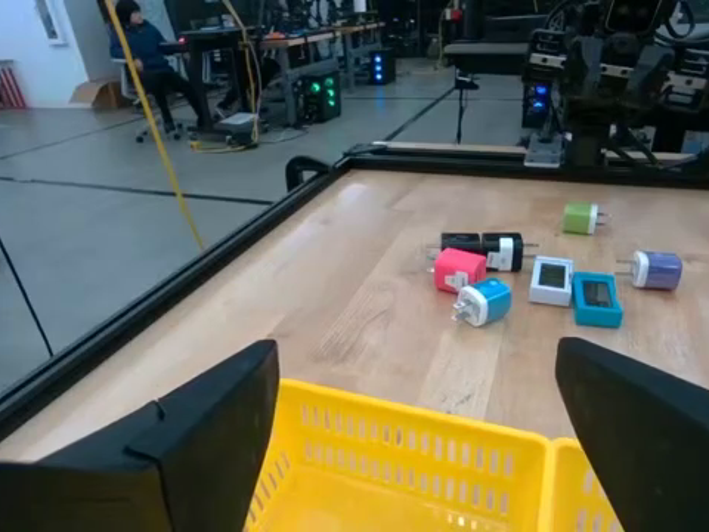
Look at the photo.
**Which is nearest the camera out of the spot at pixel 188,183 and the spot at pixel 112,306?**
the spot at pixel 112,306

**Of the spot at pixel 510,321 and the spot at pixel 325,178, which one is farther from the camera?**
the spot at pixel 325,178

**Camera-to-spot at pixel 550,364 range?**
34.7 centimetres

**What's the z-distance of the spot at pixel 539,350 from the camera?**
36.1 centimetres

